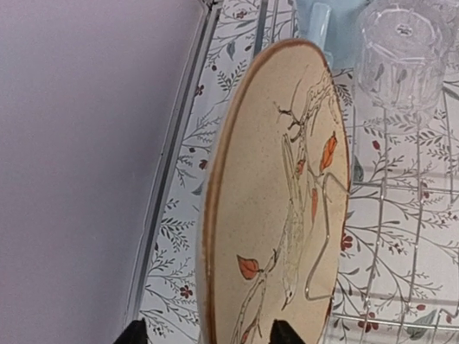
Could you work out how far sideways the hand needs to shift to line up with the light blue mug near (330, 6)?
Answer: 91 mm right
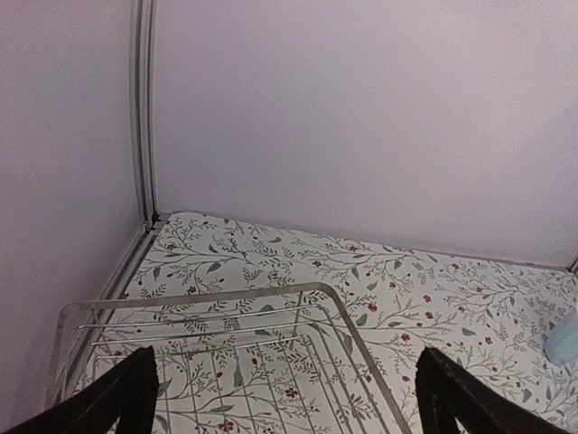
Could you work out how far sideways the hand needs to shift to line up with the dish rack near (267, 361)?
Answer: 25 mm left
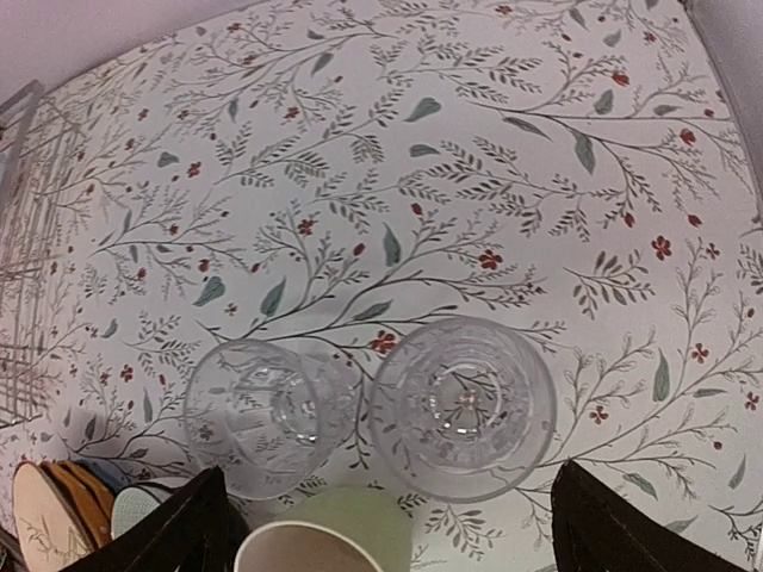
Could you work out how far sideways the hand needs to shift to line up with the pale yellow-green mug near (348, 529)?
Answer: 17 mm left
